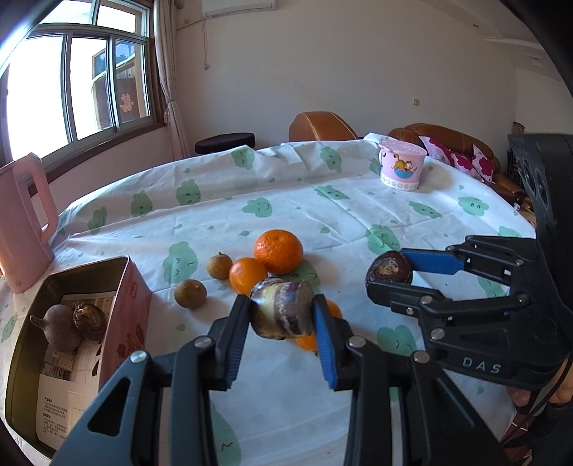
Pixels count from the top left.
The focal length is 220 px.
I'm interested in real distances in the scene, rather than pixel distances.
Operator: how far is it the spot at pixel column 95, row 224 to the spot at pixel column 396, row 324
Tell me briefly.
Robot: Roughly 18.2 inches.
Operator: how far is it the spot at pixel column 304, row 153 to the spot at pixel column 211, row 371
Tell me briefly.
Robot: Roughly 16.4 inches.
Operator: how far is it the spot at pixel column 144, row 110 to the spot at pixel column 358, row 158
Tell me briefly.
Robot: Roughly 85.4 inches.
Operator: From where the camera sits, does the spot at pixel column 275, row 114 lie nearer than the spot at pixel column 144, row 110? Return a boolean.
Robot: false
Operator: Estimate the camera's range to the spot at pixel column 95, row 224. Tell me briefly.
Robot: Estimated at 11.4 inches.
